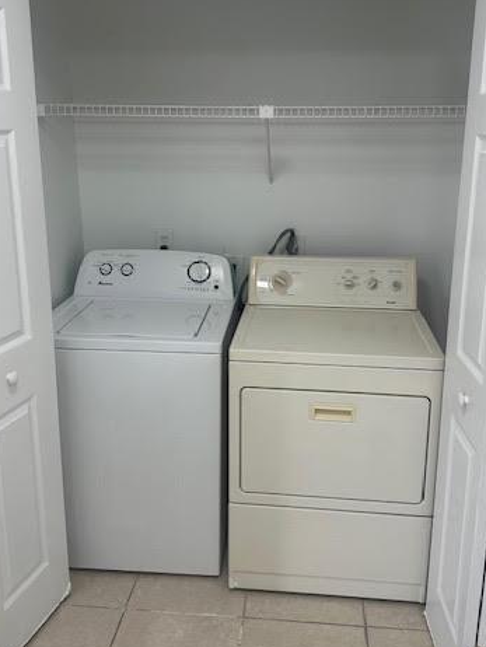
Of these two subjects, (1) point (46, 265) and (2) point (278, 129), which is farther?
(2) point (278, 129)

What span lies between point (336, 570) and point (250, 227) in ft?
4.39

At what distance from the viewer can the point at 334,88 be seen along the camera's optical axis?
241 centimetres

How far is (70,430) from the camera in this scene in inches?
82.6

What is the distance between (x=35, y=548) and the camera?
192cm

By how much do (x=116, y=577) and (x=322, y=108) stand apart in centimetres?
180

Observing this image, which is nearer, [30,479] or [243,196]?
[30,479]

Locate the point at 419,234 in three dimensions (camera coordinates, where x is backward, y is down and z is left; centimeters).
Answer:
(-254, -36, -72)

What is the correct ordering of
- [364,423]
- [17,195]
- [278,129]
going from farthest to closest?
[278,129], [364,423], [17,195]

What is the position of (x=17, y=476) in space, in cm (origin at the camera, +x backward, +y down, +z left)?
(-180, 43, 63)

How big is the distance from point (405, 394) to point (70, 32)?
6.18 ft

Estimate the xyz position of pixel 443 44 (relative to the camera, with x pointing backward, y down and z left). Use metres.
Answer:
(-2.30, -1.06, -0.76)

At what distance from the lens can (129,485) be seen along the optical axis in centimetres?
214

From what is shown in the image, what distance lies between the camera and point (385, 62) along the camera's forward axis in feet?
7.73

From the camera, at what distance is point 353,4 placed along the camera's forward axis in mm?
2300

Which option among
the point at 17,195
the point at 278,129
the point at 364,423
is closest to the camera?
the point at 17,195

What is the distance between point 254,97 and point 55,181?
85 centimetres

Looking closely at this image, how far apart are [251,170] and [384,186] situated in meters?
0.54

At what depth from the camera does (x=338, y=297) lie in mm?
2349

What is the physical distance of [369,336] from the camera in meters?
2.04

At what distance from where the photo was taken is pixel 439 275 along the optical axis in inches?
99.8

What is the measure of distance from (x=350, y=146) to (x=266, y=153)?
34 centimetres

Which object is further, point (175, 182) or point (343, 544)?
point (175, 182)
